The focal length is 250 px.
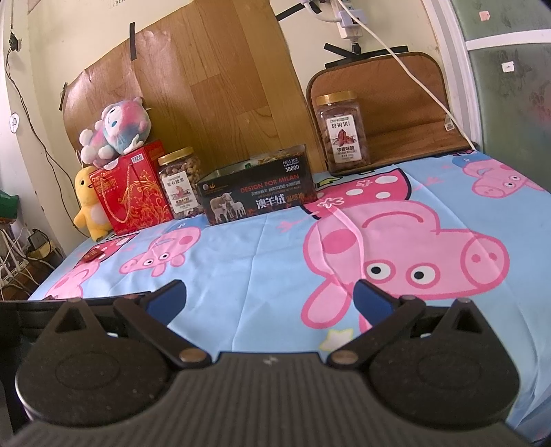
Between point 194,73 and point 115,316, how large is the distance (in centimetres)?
63.8

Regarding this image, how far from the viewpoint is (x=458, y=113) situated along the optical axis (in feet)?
1.600

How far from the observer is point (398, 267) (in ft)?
0.706

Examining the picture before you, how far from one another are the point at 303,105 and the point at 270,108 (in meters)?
0.080

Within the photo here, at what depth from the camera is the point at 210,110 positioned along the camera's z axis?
1.952ft

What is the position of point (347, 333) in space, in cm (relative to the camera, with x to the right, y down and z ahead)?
(6.0, 8.7, 17.6)

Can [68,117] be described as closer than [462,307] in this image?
No

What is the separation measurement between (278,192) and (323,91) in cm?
30.4

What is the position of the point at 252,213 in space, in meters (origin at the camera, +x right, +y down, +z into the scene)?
(-0.027, -0.012, 0.437)

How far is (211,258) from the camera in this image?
0.342m

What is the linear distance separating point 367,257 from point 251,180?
23.5cm

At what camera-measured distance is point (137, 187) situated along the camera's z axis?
0.556m

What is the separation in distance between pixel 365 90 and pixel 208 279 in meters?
0.528

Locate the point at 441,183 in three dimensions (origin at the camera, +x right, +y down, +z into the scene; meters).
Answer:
(0.264, -0.057, 0.325)

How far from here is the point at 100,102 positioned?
0.592 metres

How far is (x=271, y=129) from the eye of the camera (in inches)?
23.90

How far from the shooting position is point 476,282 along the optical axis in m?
0.159

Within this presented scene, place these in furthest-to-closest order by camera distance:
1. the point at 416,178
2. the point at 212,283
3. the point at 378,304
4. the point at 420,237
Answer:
the point at 416,178, the point at 212,283, the point at 420,237, the point at 378,304

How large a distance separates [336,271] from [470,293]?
133mm

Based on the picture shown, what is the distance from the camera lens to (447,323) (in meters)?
0.061

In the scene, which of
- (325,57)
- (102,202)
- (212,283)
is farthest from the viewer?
(102,202)

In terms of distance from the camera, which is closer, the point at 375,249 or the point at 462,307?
the point at 462,307
